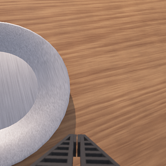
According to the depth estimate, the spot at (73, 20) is 13.0 inches from the camera.
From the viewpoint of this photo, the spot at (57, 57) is 10.1 inches away.
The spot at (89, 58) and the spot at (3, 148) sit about 7.8 inches from each other.
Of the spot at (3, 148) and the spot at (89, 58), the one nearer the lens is the spot at (3, 148).
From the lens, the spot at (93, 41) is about 12.6 inches away.
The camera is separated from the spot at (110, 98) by 10.8 inches.
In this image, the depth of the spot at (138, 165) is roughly 9.4 inches.
